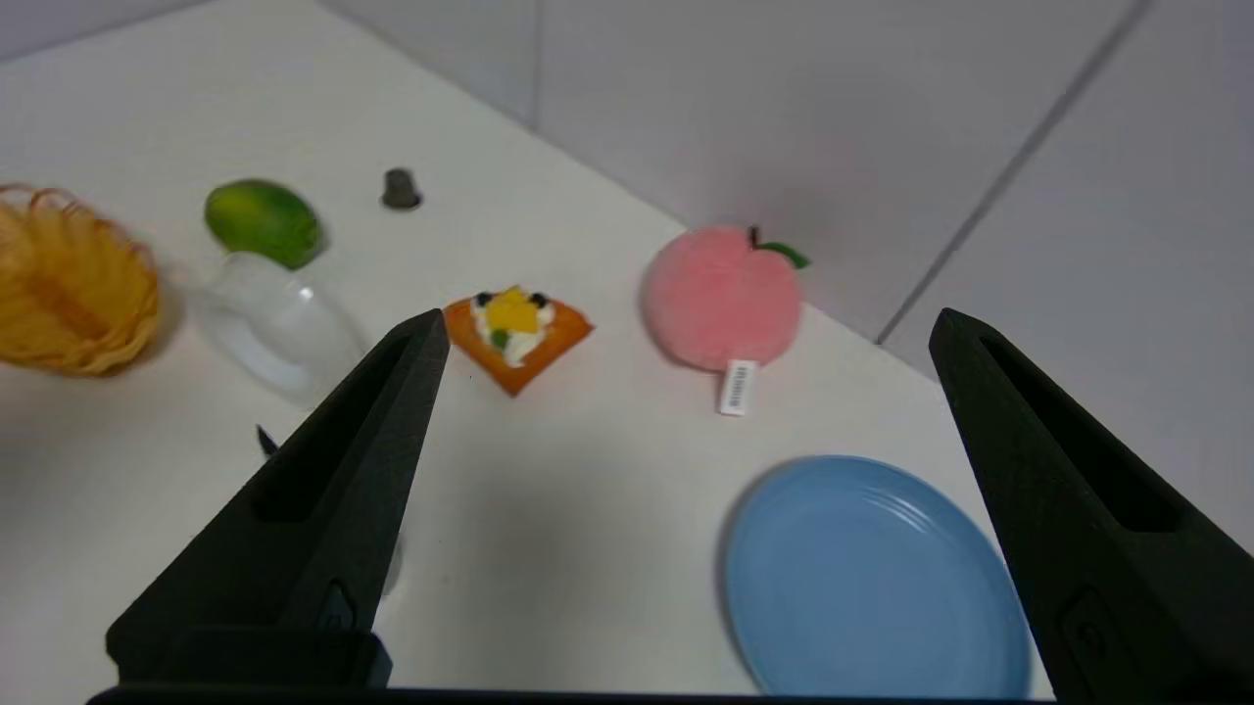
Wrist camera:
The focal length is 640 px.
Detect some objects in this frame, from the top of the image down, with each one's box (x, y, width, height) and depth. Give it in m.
small dark gray object: [380, 168, 42, 43]; 0.552 m
green mango: [204, 179, 119, 91]; 0.462 m
yellow wicker basket: [0, 184, 161, 191]; 0.443 m
pink peach plush toy: [643, 226, 165, 158]; 0.485 m
clear plastic cup: [188, 252, 177, 156]; 0.366 m
blue plate: [724, 456, 306, 242]; 0.430 m

